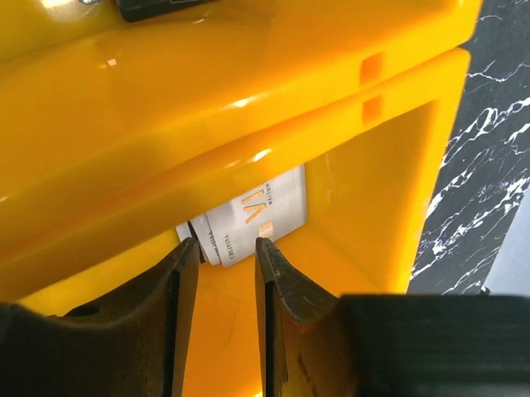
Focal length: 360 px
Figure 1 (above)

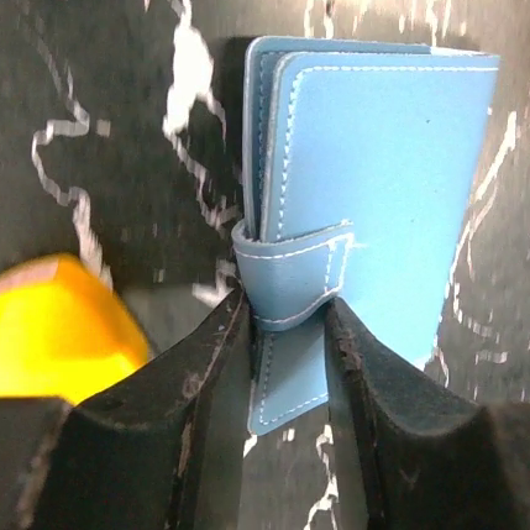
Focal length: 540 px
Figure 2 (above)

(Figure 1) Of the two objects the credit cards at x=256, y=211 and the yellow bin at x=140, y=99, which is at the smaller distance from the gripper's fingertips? The credit cards.
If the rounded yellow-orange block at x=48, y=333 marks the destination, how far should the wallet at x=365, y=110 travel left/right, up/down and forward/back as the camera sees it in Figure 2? Left: 8.5 centimetres, down: 5.7 centimetres and forward: 2.2 centimetres.
